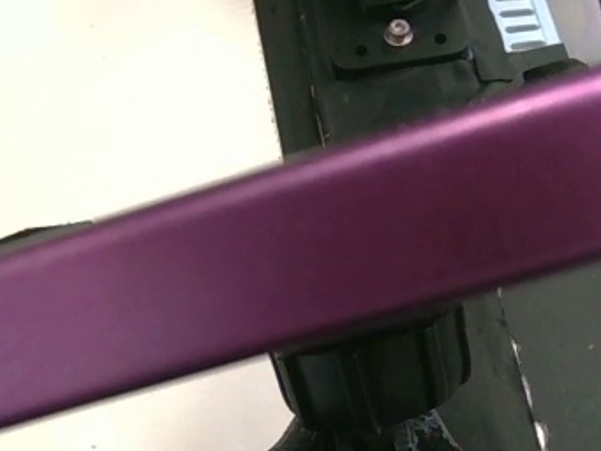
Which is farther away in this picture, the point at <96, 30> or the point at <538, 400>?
The point at <96, 30> is the more distant one.

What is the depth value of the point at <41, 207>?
Around 36 centimeters.

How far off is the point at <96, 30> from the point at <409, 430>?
approx 34 centimeters

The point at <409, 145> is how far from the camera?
I'd say 4 centimeters.

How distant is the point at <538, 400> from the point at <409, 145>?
About 29 centimeters.

